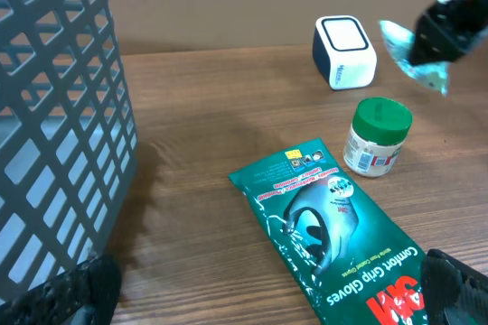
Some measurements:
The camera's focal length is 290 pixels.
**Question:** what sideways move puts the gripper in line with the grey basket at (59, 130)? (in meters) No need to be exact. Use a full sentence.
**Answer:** The left/right gap between the gripper fingers and the grey basket at (59, 130) measures 0.14 m left.

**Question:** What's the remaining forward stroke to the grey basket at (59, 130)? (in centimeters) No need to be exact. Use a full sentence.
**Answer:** Depth-wise, along the approach, the grey basket at (59, 130) lies in front of the fingers by 11 cm.

